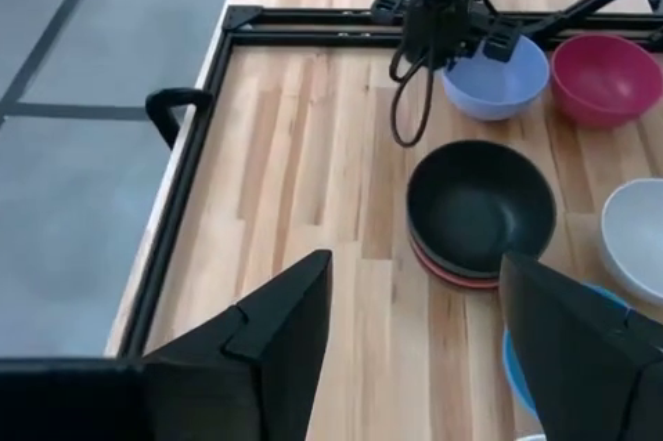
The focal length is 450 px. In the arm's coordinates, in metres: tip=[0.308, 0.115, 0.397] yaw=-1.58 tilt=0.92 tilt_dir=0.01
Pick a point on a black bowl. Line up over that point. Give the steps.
Black bowl: at (480, 194)
Where the gripper would land: (408, 431)
Error right in the image ≈ 0.091 m
Error up in the image ≈ 0.240 m
Image right, in the arm's axes = (cos(yaw), sin(yaw)) = (cos(-1.58), sin(-1.58)) = (-0.009, -1.000)
Image up, in the arm's axes = (-sin(yaw), cos(yaw)) = (1.000, -0.009)
Move = error right × image right + error up × image up = 0.091 × (-0.009, -1.000) + 0.240 × (1.000, -0.009) = (0.239, -0.093) m
New position = tip + move = (0.308, 0.115) + (0.239, -0.093) = (0.547, 0.022) m
Distance to move = √(0.239² + (-0.093)²) = 0.256 m
Lined up to begin with (within 0.02 m)? 0.256 ≥ 0.02, so no
